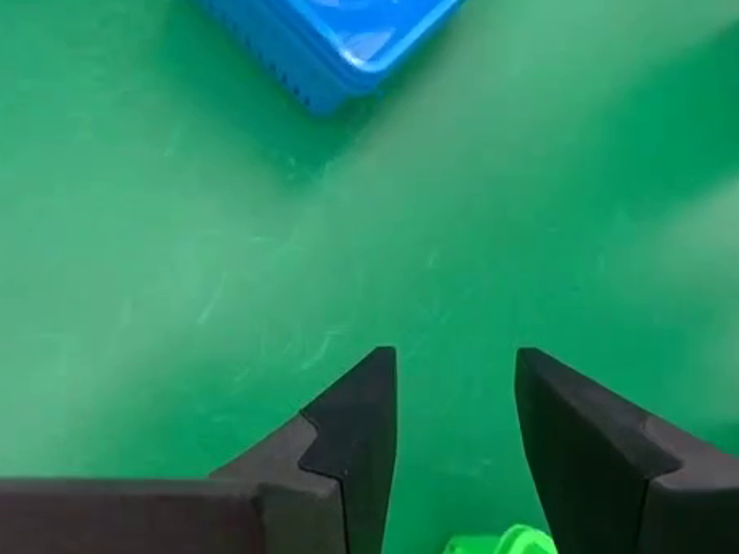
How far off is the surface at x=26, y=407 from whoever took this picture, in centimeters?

It's roughly 19.5 cm from the lens.

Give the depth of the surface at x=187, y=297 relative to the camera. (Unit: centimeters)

22.0 cm, roughly.

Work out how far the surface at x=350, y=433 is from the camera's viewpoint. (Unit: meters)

Maybe 0.069 m.

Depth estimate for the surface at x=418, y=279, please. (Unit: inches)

10.1 in or so.

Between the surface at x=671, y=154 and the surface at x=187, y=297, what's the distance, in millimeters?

I'd say 314 mm.

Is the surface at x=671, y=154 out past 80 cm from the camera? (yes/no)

No

